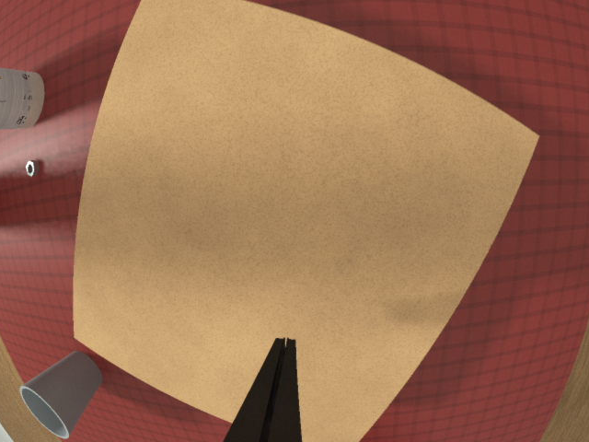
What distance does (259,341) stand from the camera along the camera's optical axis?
16.2 centimetres

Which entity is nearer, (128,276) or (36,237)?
(128,276)

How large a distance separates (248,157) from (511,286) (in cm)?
20.5

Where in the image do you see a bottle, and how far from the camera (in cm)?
(3,104), 16.5 cm

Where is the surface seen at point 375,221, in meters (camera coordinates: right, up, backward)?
(0.036, 0.000, -0.139)

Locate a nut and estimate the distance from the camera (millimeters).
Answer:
[32,168], 218 millimeters

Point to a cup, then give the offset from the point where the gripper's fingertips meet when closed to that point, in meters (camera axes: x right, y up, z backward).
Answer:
(63, 392), offset (-0.215, -0.103, -0.085)

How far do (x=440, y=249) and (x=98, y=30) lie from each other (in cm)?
28.5

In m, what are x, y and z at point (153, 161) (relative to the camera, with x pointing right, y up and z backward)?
(-0.071, 0.029, -0.146)

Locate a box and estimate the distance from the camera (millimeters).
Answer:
[282,209], 143 millimeters

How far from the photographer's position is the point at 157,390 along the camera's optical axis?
263 mm

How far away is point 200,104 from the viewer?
13.7 centimetres

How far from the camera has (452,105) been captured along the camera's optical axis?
0.399 ft

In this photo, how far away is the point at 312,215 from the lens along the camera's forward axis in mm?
142

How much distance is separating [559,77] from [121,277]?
0.319 meters

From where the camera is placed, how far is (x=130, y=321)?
17.3cm

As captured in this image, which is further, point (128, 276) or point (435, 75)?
point (128, 276)

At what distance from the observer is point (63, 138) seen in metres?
0.214

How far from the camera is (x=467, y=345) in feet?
0.686
